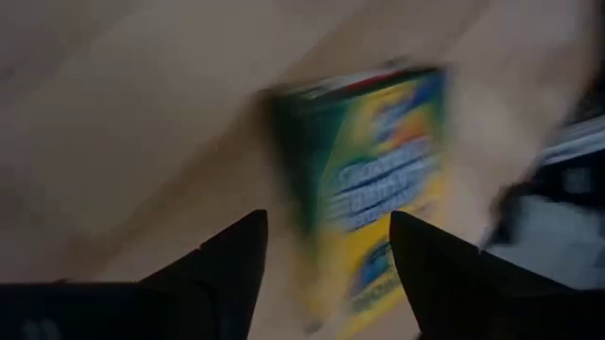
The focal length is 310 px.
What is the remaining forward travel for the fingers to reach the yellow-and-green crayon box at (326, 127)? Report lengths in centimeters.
1.5
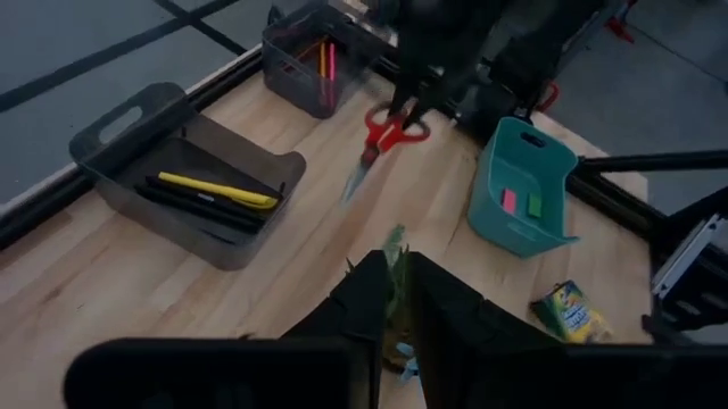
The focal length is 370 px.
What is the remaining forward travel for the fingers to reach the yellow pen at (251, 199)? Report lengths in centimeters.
31.6
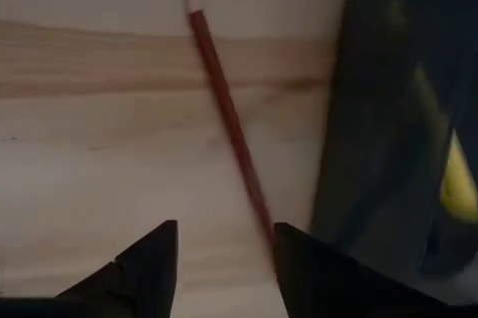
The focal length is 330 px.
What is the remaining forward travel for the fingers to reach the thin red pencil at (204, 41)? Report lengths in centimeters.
7.4
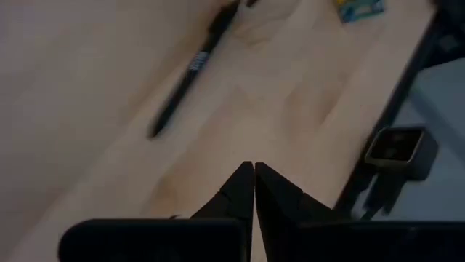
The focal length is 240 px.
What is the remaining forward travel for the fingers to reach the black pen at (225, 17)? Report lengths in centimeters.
14.1
